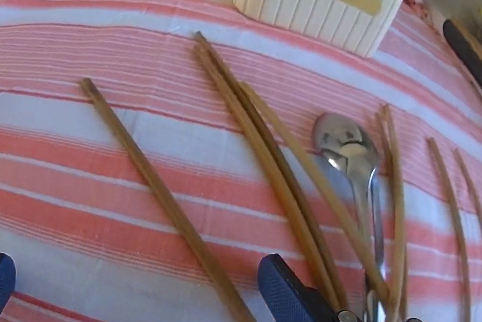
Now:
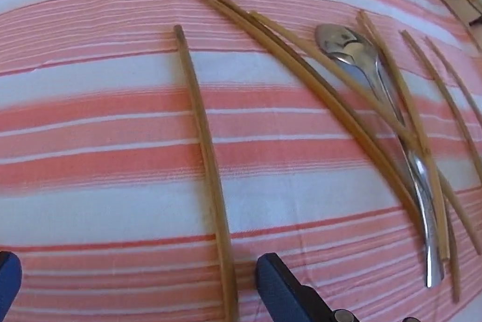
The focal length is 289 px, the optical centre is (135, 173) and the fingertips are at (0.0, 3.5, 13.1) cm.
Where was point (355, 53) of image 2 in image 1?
[353, 156]
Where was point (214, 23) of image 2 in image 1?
[194, 86]
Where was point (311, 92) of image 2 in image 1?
[272, 192]
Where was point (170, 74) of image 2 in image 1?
[110, 132]
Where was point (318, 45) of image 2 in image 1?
[313, 136]
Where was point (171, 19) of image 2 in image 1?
[149, 72]
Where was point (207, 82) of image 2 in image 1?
[148, 151]
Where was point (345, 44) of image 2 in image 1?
[345, 143]
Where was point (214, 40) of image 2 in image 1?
[181, 106]
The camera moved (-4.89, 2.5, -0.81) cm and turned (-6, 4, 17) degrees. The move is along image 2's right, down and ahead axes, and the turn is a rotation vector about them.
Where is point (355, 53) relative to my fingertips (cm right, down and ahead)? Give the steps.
Same point in image 1: (353, 156)
Lens distortion: too large to triangulate
Depth ≈ 14.5 cm
Right of the camera ≈ 15.4 cm
Down from the camera ≈ -8.5 cm
Offset = (right, down, depth) − fingertips = (15.4, -8.5, 14.5) − (0.0, 3.5, 13.1) = (15.4, -12.0, 1.4) cm
Between the fingers? no
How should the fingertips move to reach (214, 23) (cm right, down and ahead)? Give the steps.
Same point in image 1: (194, 86)
Lens distortion: too large to triangulate
Depth ≈ 17.2 cm
Right of the camera ≈ 5.4 cm
Down from the camera ≈ -10.2 cm
Offset = (right, down, depth) − fingertips = (5.4, -10.2, 17.2) − (0.0, 3.5, 13.1) = (5.4, -13.7, 4.1) cm
Between the fingers? no
